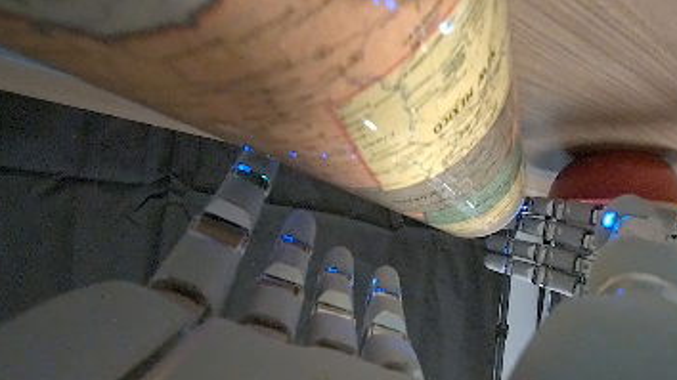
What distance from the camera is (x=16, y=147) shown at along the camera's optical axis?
602 millimetres

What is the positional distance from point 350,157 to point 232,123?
0.113ft

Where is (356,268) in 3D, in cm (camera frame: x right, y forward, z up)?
(3.8, 80.4, -14.0)

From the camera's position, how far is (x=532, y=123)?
36.7cm

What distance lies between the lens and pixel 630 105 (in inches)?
11.80

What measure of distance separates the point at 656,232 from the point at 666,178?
0.437 feet

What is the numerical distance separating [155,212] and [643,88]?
0.620 m

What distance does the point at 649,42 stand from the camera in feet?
0.724

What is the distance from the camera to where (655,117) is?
12.29 inches

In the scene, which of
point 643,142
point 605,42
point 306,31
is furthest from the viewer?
point 643,142

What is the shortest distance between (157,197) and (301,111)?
24.47 inches

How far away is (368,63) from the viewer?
8.9 centimetres

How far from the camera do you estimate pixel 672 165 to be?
1.382ft

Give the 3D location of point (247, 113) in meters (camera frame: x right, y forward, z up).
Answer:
(-0.018, 0.095, 0.014)

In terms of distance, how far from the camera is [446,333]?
0.883 m

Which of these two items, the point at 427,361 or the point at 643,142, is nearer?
the point at 643,142

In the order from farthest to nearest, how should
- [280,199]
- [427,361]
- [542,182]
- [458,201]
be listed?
[427,361], [280,199], [542,182], [458,201]

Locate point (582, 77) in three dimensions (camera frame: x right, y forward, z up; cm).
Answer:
(16.4, 27.0, 7.0)

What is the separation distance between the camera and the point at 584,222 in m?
0.347

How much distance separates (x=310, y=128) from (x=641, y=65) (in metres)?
0.247

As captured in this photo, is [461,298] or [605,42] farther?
[461,298]

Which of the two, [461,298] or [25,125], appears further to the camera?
[461,298]

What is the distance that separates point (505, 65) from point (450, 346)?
854 mm
